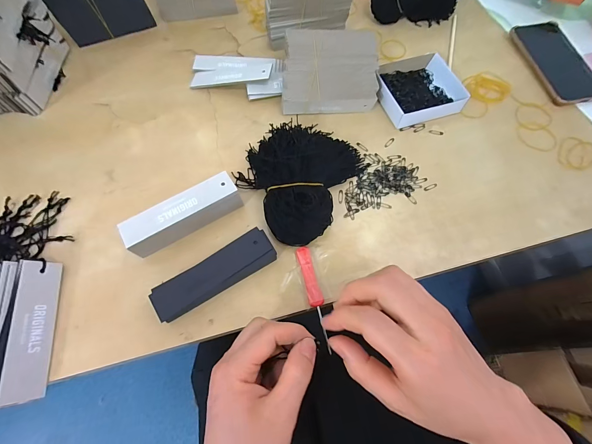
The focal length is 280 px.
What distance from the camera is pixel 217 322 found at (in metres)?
0.288

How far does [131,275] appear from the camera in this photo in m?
0.304

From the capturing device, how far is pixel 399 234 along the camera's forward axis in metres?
0.326

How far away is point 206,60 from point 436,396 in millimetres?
503

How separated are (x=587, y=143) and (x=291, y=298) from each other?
1.506ft

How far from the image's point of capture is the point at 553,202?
1.164 feet

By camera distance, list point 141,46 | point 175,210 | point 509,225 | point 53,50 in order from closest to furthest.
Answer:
1. point 175,210
2. point 509,225
3. point 53,50
4. point 141,46

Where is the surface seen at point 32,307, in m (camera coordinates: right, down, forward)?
(-0.258, 0.083, 0.274)

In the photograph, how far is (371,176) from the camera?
36.2 centimetres

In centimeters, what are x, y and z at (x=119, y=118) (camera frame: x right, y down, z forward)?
(-25.3, -14.8, 40.3)

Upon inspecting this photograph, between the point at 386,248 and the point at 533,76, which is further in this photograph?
the point at 533,76

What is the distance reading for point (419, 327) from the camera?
7.25 inches

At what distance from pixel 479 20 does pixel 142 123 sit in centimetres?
60.5

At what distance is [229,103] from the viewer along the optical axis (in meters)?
0.415

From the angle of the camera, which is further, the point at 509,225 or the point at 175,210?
the point at 509,225

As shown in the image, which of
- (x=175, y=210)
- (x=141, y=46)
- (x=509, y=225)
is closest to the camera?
(x=175, y=210)

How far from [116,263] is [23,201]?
0.148 metres

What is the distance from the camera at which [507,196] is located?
36.1 cm

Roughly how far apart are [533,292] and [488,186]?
2.151 feet

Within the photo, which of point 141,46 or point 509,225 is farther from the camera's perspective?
point 141,46

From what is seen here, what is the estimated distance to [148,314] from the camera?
288mm

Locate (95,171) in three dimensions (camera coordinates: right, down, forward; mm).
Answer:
(-259, -65, 362)

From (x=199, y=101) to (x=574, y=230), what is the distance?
0.517 metres
